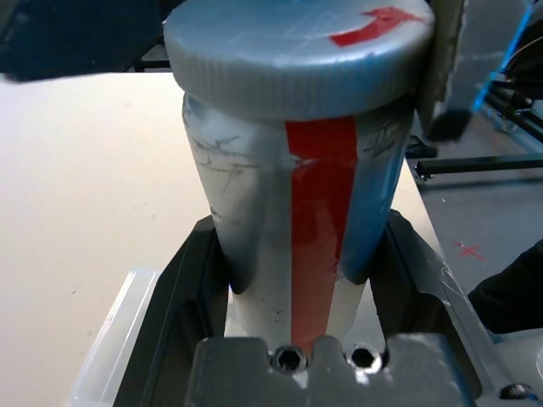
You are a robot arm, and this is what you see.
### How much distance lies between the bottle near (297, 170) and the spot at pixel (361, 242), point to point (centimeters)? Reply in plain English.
The segment joining the bottle near (297, 170) and the spot at pixel (361, 242) has a length of 3.6 centimetres.

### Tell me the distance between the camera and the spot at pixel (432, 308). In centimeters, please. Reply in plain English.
The depth of the spot at pixel (432, 308) is 8.5 centimetres.

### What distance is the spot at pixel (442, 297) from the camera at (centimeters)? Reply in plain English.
The image puts the spot at pixel (442, 297) at a depth of 8.3 centimetres.

